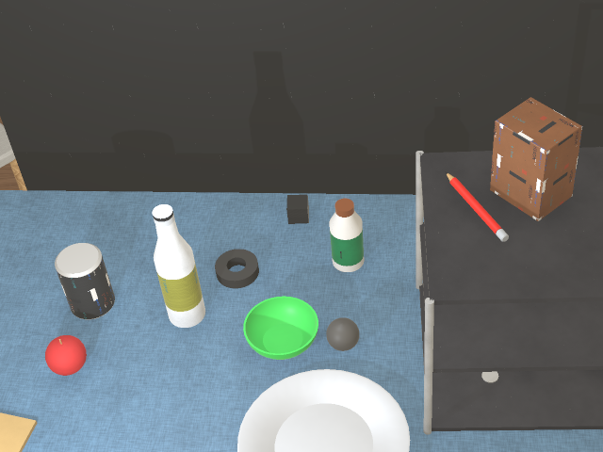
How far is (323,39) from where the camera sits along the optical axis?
5.933 feet

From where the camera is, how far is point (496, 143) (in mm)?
1348

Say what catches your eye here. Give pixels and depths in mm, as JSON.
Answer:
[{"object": "box", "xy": [534, 158], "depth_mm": 1302}, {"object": "ball", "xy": [342, 334], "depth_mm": 1565}]

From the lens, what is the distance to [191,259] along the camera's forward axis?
1.575 metres

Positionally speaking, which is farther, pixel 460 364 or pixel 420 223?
pixel 420 223

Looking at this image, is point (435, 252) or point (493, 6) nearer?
point (435, 252)

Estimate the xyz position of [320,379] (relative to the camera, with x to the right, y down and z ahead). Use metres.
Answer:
(0.029, 0.227, 1.548)

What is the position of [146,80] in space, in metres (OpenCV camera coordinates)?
(-0.284, -0.267, 1.912)

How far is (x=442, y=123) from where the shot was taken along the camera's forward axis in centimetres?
191.8

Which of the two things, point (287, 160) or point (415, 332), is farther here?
point (287, 160)

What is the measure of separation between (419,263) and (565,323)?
0.285m

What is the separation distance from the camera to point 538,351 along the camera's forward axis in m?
1.389

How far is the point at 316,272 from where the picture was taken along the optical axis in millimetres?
1718

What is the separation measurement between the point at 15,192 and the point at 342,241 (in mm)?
648

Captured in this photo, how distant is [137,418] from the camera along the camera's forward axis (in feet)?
5.058

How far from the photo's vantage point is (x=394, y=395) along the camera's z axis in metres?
1.536

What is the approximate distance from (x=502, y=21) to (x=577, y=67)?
0.537 feet
